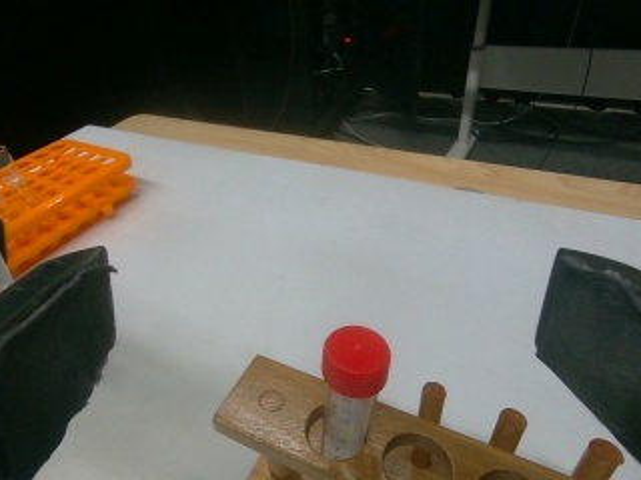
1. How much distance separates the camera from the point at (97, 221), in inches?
Maybe 16.7 in.
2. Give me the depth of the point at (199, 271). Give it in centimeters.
36.2 cm, roughly.
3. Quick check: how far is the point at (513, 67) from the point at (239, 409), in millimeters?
1698 mm
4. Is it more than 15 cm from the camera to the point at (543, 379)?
yep
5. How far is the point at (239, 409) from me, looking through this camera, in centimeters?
16.8 cm or so.
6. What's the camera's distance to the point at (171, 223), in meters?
0.418 m, roughly.
